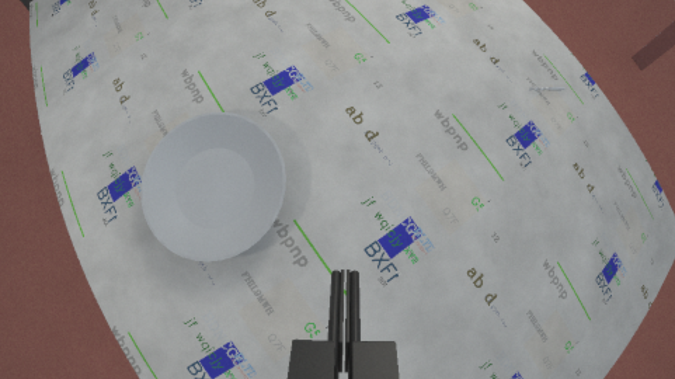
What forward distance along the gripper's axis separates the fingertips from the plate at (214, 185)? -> 182 mm
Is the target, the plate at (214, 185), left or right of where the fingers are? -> left
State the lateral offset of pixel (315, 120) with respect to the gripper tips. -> left 36 mm
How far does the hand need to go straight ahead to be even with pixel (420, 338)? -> 86 mm
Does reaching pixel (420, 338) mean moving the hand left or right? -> right
